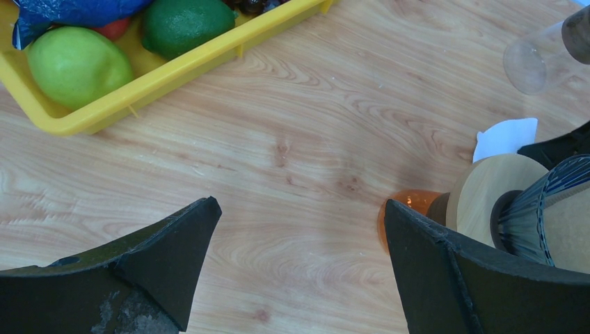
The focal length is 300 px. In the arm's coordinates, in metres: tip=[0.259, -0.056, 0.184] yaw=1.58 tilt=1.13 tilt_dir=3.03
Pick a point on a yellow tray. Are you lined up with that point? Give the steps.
Yellow tray: at (163, 76)
Spot straight below the gripper: (256, 221)
Gap right in the image ~ -0.092 m
Gap up in the image ~ 0.116 m
Image right, in the arm's axes = (cos(yaw), sin(yaw)) = (cos(1.58), sin(1.58)) = (-0.009, 1.000)
Image up, in the arm's axes = (-sin(yaw), cos(yaw)) = (-1.000, -0.009)
Move = gap right * image right + gap up * image up = -0.092 * (-0.009, 1.000) + 0.116 * (-1.000, -0.009) = (-0.115, -0.093) m
Target = tip + move = (0.259, -0.056) + (-0.115, -0.093) = (0.144, -0.149) m
Distance to move = sqrt((-0.115)**2 + (-0.093)**2) = 0.148 m
Lined up (within 0.02 m)? 0.148 >= 0.02, so no
